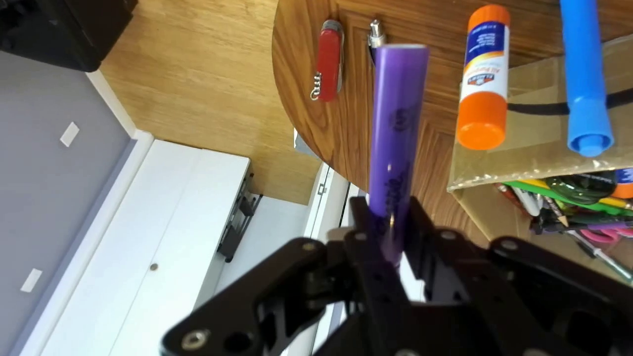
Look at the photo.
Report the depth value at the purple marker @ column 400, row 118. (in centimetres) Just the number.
12.4

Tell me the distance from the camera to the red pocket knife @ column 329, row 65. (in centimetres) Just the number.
31.9

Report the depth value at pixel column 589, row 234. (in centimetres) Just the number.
38.4

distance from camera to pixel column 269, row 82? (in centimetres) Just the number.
179.6

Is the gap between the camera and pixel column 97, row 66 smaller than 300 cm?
yes

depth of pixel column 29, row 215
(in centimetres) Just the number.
180.6

